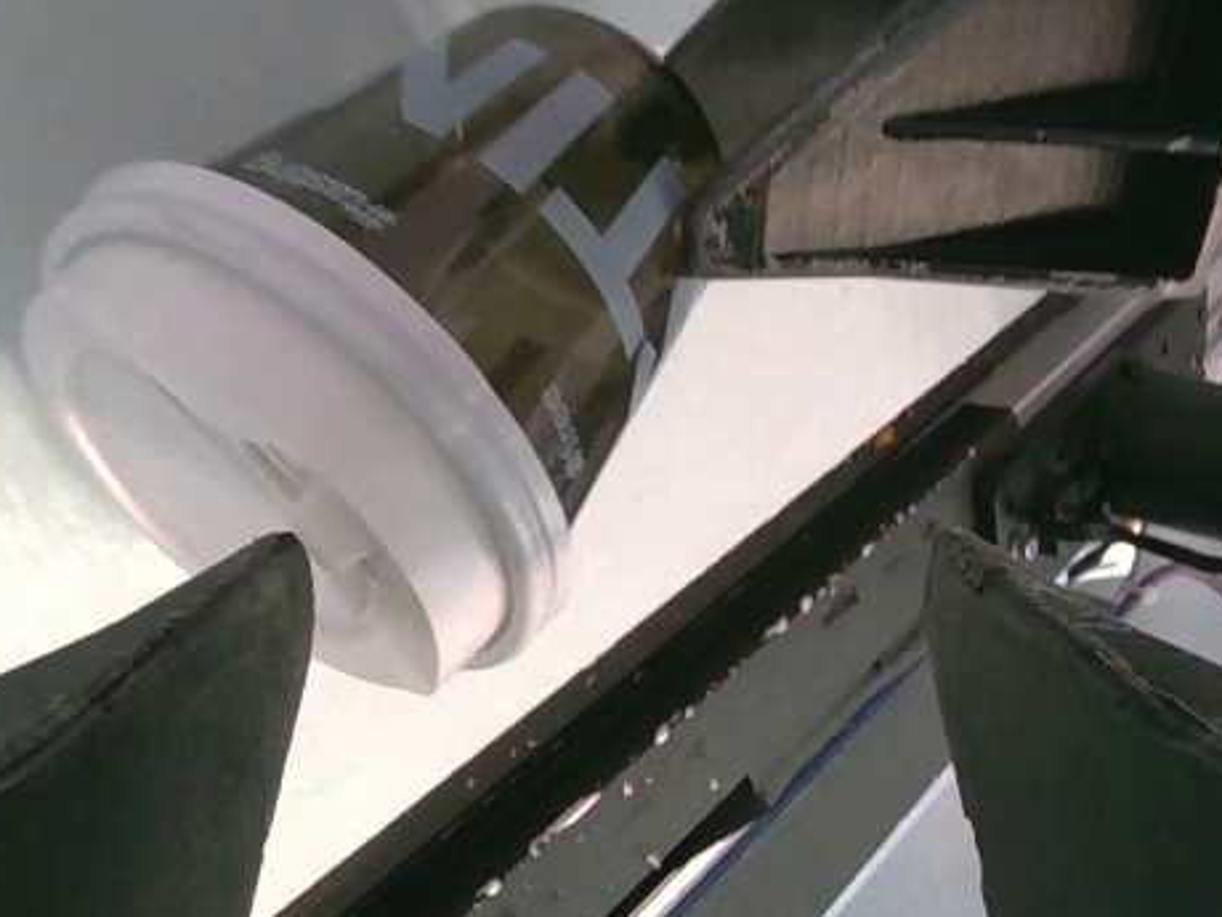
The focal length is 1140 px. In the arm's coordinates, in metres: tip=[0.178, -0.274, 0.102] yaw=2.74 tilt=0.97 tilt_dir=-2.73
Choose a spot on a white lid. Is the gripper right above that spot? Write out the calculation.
White lid: pixel (272, 405)
Going straight down, the gripper lands at: (258, 432)
Offset right in the image ≈ -0.037 m
Offset up in the image ≈ 0.023 m
Image right, in the arm's axes = (cos(yaw), sin(yaw)) = (cos(2.74), sin(2.74)) = (-0.920, 0.391)
Image up, in the arm's axes = (-sin(yaw), cos(yaw)) = (-0.391, -0.920)
Move = offset right × image right + offset up × image up = -0.037 × (-0.920, 0.391) + 0.023 × (-0.391, -0.920) = (0.025, -0.036) m
Target = tip + move = (0.178, -0.274) + (0.025, -0.036) = (0.203, -0.310) m
Length of the move = √(0.025² + (-0.036)²) = 0.044 m
Lined up (within 0.02 m)? 0.044 ≥ 0.02, so no
